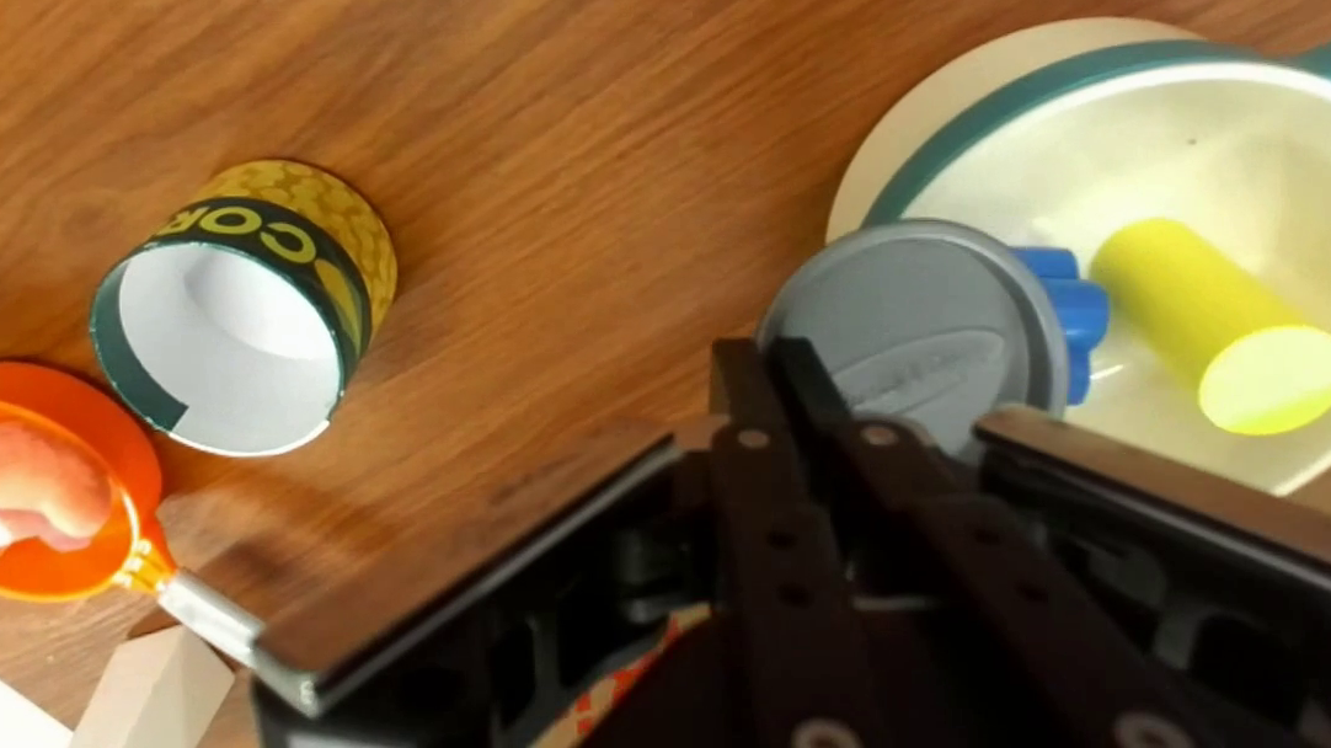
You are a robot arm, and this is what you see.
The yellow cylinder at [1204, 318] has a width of 3.1 cm.
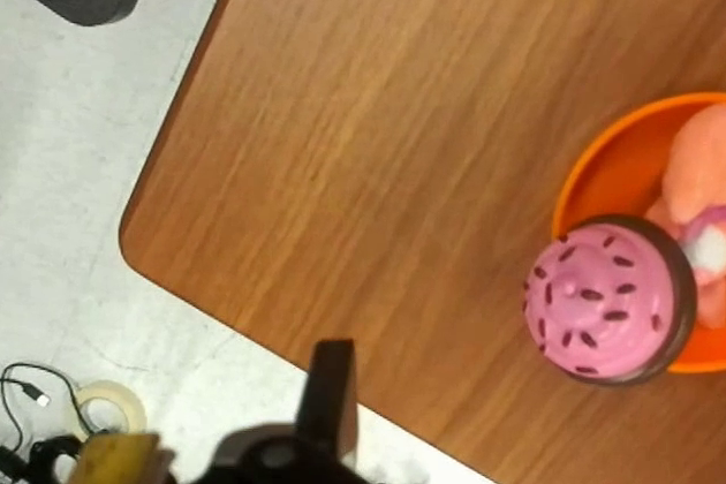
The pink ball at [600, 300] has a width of 4.7 cm.
